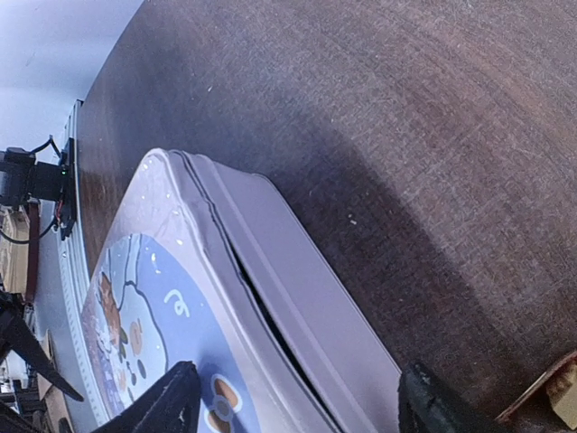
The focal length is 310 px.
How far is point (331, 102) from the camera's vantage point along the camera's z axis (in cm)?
15.7

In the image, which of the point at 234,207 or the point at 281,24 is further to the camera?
the point at 281,24

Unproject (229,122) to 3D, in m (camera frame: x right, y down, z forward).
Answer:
(-0.041, -0.065, 0.203)

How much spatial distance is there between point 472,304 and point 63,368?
2.017 feet

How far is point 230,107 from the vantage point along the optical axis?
0.672 feet

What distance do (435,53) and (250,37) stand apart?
142 mm

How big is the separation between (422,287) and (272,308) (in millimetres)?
67

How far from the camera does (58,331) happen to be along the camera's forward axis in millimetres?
423

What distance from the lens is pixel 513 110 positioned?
0.337ft

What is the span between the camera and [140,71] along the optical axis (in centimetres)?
32.1

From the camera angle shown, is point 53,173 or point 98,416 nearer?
point 98,416

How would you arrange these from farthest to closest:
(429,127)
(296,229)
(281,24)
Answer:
1. (281,24)
2. (296,229)
3. (429,127)

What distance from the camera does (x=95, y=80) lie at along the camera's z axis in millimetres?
459

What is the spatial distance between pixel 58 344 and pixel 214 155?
20.57 inches

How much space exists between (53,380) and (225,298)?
0.19 meters

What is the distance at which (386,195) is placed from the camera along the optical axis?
13.5cm

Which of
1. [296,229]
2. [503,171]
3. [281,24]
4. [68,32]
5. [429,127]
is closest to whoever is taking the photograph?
[503,171]

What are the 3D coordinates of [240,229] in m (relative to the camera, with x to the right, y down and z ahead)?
(-0.018, 0.005, 0.114)

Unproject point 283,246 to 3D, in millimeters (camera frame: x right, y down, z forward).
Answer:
(-2, 12, 128)

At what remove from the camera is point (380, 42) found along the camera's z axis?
0.471ft

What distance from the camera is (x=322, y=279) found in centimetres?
13.1

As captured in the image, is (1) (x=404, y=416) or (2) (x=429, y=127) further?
(2) (x=429, y=127)
